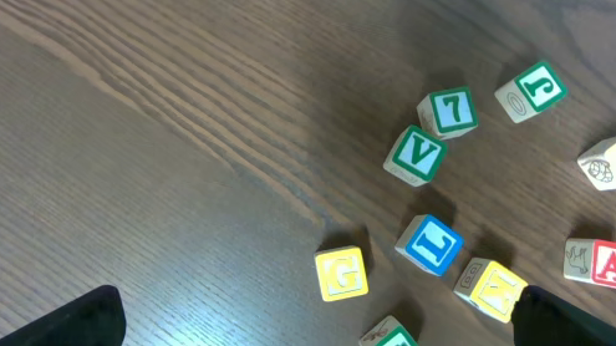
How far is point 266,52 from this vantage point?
0.313 metres

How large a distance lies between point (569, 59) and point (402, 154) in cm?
17.2

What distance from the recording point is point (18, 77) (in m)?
0.307

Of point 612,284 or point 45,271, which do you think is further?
point 45,271

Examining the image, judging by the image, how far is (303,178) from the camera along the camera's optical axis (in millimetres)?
300

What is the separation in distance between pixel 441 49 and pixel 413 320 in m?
0.208

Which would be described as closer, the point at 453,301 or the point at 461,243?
the point at 461,243

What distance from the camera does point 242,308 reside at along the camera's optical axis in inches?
11.31

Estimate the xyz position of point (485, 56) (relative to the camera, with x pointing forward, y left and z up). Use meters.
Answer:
(0.316, -0.142, 0.093)

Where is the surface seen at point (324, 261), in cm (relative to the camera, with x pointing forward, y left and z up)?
(26.3, -1.1, -5.8)

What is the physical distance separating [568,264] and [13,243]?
0.401m

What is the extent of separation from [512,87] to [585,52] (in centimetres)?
8.8

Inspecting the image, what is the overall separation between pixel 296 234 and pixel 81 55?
21.5 cm

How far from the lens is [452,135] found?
0.928 ft

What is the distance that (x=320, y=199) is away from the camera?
298mm

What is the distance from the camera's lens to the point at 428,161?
0.273 meters

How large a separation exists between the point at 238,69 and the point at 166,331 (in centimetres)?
19.8

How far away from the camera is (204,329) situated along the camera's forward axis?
11.22 inches

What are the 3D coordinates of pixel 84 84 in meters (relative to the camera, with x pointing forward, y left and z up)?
(0.307, 0.170, 0.068)

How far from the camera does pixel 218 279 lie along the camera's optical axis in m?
0.290

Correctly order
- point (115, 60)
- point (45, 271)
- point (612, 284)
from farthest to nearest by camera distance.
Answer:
point (115, 60) → point (45, 271) → point (612, 284)

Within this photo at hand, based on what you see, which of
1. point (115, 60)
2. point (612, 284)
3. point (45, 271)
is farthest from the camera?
point (115, 60)
